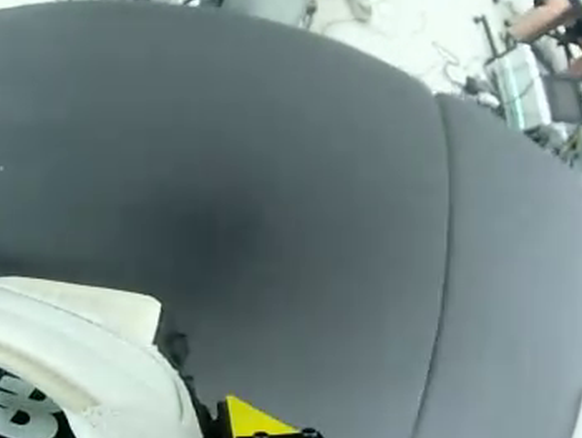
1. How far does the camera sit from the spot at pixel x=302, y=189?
Its depth is about 0.266 m.
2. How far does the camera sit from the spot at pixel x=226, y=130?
Its depth is about 0.254 m.
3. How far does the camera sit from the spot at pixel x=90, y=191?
Its depth is about 0.216 m.
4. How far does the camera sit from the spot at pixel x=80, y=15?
Its depth is about 0.232 m.
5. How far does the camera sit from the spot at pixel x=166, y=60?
Its depth is about 0.249 m.
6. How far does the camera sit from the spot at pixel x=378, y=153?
Its depth is about 0.295 m.
